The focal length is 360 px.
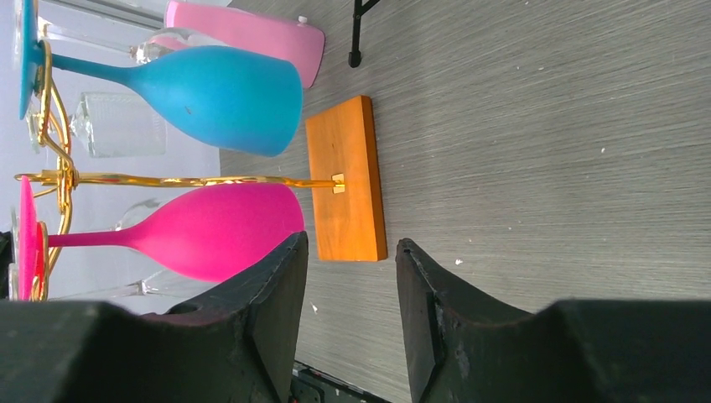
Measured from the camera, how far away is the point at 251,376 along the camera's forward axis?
0.228ft

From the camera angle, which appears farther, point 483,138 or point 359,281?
point 359,281

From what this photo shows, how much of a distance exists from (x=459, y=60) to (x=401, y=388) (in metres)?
0.396

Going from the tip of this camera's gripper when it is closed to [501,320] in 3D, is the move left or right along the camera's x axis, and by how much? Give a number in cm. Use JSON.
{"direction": "right", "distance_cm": 3.1}

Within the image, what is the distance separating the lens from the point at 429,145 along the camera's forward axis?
415 mm

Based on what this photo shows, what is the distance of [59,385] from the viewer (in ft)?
0.099

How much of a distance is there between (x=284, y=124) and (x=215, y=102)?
0.056 m

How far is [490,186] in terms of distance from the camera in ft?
1.195

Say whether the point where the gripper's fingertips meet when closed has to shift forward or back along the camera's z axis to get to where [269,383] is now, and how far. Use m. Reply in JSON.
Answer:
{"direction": "back", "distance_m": 0.066}

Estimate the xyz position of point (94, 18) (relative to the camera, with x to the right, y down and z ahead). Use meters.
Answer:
(-0.544, -0.381, 0.741)

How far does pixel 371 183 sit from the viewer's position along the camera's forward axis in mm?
460

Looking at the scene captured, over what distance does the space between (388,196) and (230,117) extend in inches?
9.59

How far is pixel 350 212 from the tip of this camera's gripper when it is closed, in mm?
335

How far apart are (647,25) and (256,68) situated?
297mm

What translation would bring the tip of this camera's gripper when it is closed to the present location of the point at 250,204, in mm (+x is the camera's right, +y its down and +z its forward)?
(-77, -16, 121)

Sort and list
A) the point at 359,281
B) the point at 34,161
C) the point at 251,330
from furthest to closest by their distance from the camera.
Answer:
the point at 34,161
the point at 359,281
the point at 251,330

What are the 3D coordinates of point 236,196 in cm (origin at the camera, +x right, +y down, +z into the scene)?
(-9.0, -0.4, 26.8)

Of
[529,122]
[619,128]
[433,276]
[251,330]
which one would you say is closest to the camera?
[251,330]

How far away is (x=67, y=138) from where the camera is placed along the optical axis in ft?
0.927

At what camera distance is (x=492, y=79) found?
1.176 feet

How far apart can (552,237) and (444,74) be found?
0.203 m

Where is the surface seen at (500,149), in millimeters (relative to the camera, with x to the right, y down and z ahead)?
(141, -52, 355)

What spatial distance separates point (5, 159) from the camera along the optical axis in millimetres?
631

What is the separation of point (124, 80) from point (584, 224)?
0.369 meters

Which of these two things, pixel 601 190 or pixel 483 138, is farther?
pixel 483 138

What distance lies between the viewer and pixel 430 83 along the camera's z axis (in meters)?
0.411
